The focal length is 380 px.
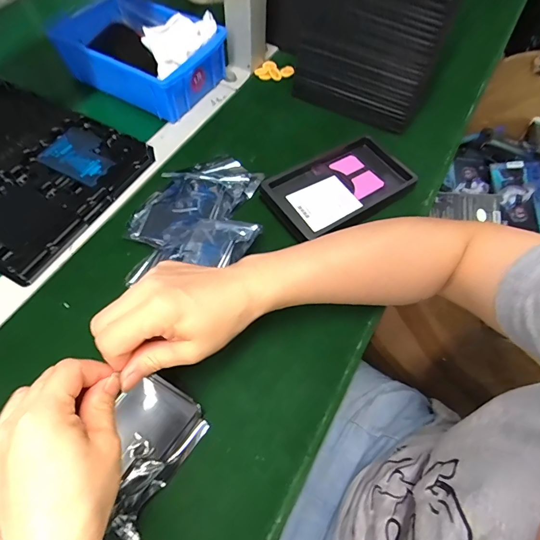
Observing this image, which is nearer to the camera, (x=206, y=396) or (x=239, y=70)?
(x=206, y=396)

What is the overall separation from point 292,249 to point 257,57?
14.87 inches

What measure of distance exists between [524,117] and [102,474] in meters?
1.02

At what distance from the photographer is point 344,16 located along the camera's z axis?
17.52 inches

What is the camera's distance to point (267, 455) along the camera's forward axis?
0.30 metres

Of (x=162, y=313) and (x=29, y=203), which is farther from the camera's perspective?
(x=29, y=203)

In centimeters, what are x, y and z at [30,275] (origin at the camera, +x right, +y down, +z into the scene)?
(-23.9, 0.5, 37.6)

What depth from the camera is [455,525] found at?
246 mm

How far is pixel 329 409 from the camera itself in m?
0.32

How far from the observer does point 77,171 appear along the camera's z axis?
444 mm

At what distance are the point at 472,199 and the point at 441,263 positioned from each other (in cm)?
48.1

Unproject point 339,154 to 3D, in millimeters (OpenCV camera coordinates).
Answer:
(84, -141, 461)

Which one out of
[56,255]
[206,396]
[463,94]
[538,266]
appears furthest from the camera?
[463,94]

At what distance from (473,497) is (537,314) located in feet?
0.42

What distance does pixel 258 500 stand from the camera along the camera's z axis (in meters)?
0.28

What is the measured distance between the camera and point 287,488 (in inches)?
11.44

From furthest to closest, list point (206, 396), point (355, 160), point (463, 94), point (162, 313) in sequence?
point (463, 94) → point (355, 160) → point (206, 396) → point (162, 313)

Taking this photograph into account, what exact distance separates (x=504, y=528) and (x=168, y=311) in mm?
244

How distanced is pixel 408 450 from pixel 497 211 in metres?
0.52

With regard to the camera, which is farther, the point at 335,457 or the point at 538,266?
the point at 335,457

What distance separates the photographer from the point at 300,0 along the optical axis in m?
0.50

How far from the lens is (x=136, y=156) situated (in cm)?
45.4

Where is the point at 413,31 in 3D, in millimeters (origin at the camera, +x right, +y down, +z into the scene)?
(146, -244, 384)
